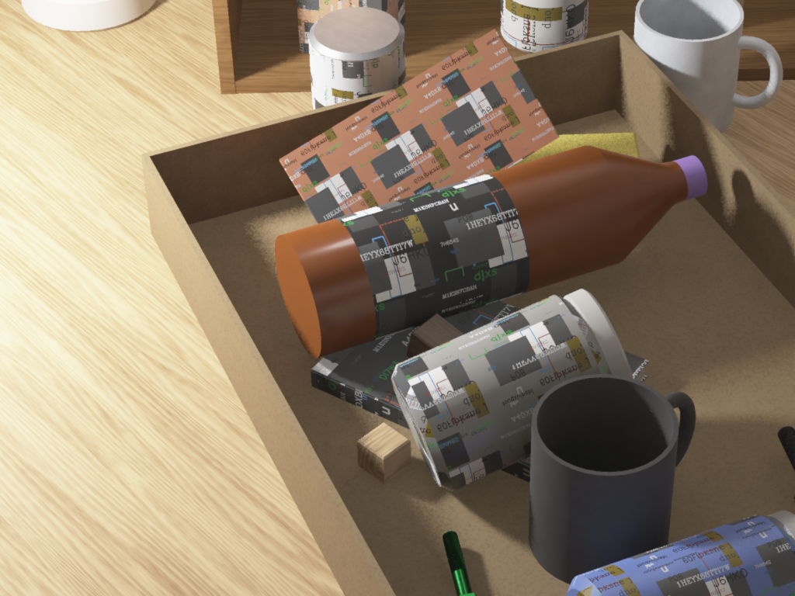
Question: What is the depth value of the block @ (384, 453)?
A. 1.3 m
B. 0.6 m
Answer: A

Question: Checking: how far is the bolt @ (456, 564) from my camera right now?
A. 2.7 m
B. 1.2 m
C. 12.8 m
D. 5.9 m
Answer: B

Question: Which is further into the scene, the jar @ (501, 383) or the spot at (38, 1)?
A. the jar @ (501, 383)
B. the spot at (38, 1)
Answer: B

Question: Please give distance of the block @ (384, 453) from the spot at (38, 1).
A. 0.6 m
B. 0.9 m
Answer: A

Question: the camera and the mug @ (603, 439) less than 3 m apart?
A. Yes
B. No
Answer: A

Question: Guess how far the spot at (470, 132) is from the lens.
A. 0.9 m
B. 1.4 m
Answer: B

